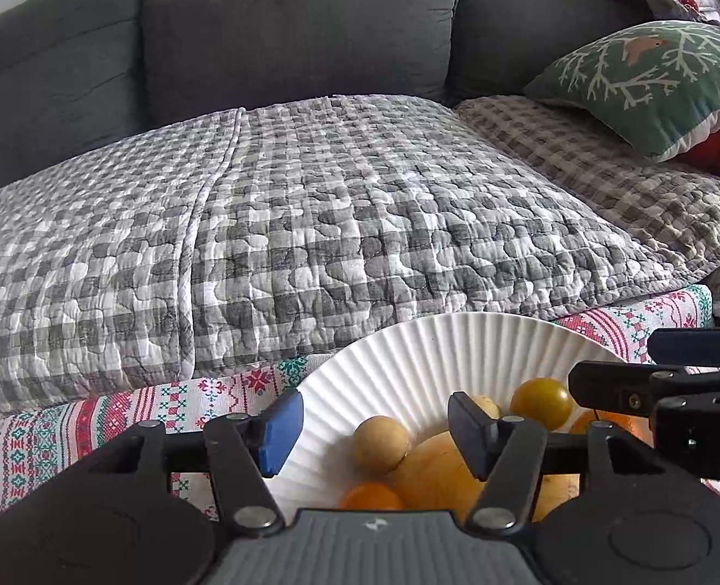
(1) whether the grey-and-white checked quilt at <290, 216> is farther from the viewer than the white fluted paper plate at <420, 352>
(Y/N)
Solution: Y
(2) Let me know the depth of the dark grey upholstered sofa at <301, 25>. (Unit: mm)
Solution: 574 mm
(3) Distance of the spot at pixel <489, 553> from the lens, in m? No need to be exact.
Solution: 0.05 m
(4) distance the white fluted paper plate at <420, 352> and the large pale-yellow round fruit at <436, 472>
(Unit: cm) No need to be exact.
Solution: 8 cm
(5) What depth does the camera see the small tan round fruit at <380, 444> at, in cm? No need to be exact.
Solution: 17 cm
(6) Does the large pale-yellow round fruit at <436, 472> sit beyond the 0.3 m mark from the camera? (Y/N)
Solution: N
